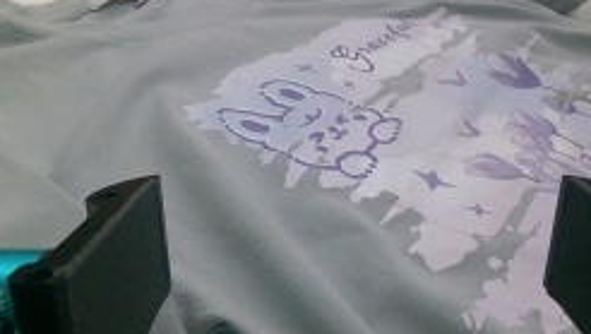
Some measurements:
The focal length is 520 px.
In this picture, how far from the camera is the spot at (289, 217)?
7.3 in.
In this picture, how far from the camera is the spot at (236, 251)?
6.7 in.
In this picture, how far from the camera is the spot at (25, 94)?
9.1 in.
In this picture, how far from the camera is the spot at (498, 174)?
8.3 in.
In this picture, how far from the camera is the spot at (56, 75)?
9.6 in.
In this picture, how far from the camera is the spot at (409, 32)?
12.6 in.
